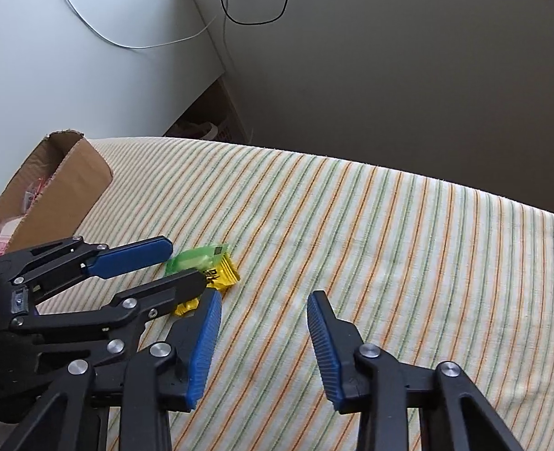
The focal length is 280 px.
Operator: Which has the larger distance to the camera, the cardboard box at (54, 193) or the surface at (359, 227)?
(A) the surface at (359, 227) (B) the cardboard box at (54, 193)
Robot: B
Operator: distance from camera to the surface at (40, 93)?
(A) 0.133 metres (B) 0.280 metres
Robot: B
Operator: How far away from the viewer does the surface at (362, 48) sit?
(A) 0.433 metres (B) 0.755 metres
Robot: A
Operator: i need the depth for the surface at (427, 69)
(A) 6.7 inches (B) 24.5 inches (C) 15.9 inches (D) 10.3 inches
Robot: C
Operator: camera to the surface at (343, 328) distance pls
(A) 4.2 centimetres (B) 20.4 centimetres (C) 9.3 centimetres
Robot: C
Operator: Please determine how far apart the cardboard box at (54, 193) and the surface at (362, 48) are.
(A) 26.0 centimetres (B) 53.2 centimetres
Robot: B
